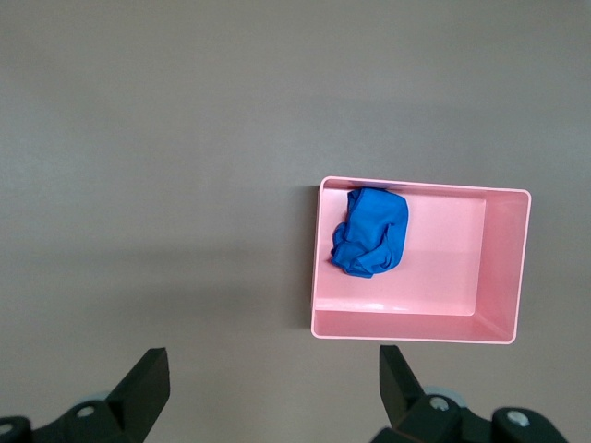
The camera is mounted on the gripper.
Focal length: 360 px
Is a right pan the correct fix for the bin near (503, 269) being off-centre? yes
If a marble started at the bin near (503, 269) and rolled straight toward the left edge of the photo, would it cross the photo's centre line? yes
